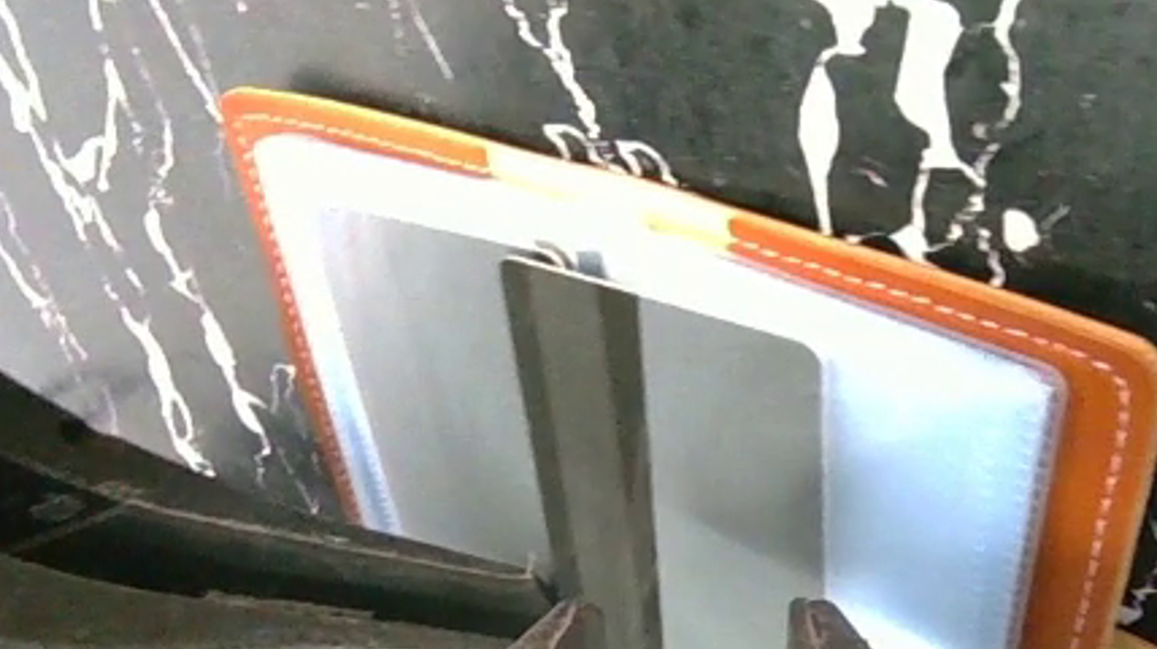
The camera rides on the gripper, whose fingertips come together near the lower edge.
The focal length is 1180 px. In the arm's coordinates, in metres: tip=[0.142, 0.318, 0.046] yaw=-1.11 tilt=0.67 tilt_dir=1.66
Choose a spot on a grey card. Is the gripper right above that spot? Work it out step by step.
Grey card: pixel (671, 393)
Where the gripper would land: (789, 530)
Gap right in the image ≈ -0.019 m
Gap up in the image ≈ 0.015 m
Image right, in the arm's axes = (cos(yaw), sin(yaw)) = (cos(-1.11), sin(-1.11)) = (0.445, -0.896)
Image up, in the arm's axes = (-sin(yaw), cos(yaw)) = (0.896, 0.445)
Move = gap right × image right + gap up × image up = -0.019 × (0.445, -0.896) + 0.015 × (0.896, 0.445) = (0.005, 0.024) m
Goal = tip + move = (0.142, 0.318) + (0.005, 0.024) = (0.147, 0.342) m
Length of the move = √(0.005² + 0.024²) = 0.025 m
Lined up (within 0.02 m)? 0.025 ≥ 0.02, so no
